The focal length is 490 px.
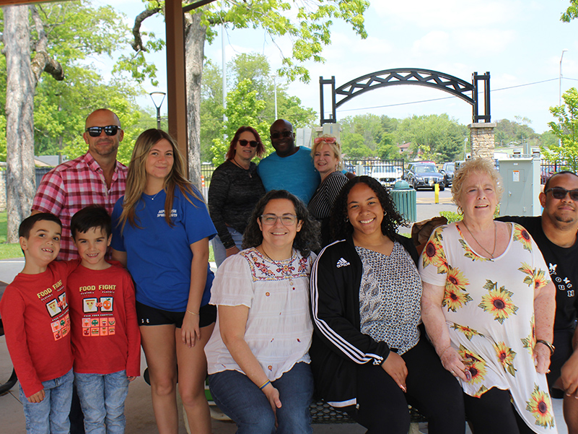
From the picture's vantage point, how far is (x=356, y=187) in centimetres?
260

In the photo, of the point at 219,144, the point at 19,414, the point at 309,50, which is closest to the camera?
the point at 19,414

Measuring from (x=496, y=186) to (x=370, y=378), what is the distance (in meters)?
1.14

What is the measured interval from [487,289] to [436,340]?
0.34 m

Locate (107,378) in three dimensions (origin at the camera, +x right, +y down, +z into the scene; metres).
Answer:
(-0.93, 0.83, 2.57)

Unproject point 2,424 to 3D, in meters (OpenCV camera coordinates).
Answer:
(-1.87, 1.35, 3.29)

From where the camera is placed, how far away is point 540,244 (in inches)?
102

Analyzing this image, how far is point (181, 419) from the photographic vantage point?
10.8 ft

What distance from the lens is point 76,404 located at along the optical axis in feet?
9.01

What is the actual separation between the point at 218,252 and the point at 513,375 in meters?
2.36

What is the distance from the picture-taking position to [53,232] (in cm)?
244

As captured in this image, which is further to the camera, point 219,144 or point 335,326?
point 219,144

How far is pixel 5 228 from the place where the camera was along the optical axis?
55.2 ft

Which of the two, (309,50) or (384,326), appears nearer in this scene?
(384,326)

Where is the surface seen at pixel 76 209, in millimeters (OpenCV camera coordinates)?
(-1163, -44, 2736)

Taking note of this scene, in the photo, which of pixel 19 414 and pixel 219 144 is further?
pixel 219 144

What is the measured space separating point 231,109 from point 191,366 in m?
16.3

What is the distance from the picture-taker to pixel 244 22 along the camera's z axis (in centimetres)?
1274

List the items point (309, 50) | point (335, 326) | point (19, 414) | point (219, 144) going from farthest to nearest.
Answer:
point (219, 144) → point (309, 50) → point (19, 414) → point (335, 326)

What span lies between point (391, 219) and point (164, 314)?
4.19 feet

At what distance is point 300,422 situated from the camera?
2.21m

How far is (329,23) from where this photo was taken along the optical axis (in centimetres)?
1403

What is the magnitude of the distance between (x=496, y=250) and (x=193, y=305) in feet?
4.99
